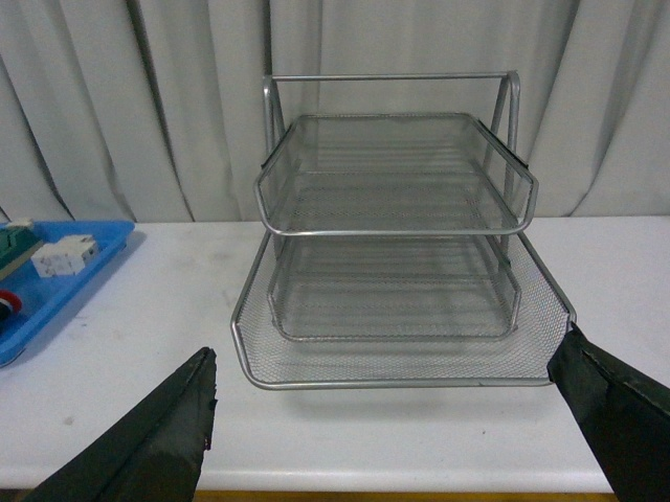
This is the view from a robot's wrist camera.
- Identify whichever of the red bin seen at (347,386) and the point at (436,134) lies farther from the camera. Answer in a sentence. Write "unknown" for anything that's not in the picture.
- unknown
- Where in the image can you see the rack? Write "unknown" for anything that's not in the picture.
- (387,157)
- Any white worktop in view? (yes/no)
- Yes
